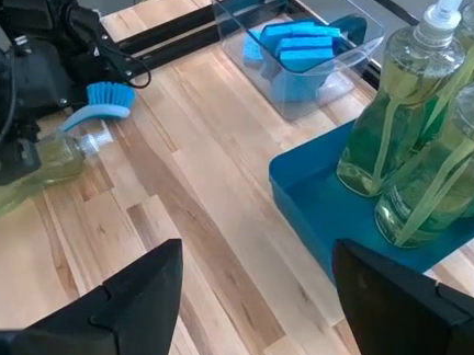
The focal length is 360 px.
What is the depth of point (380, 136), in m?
0.372
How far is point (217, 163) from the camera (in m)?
0.486
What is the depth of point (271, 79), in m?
0.484
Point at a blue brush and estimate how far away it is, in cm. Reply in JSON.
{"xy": [111, 96], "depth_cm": 51.3}
